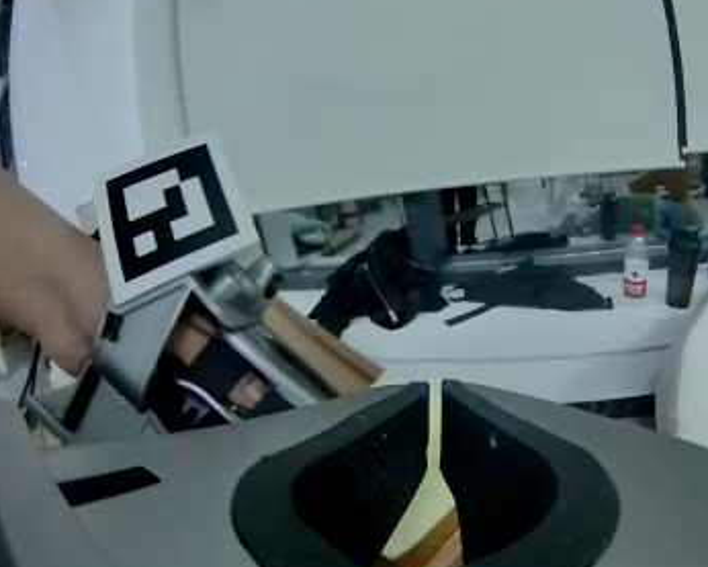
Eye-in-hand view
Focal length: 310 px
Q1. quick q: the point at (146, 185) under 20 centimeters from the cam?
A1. yes

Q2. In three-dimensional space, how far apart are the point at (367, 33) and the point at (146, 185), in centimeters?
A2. 92.6 centimeters

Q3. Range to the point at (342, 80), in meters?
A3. 0.834 meters

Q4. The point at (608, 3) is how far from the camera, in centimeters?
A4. 42.3 centimeters

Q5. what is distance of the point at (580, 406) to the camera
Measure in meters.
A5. 0.758 meters

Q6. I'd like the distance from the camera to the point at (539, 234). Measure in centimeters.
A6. 110.4 centimeters

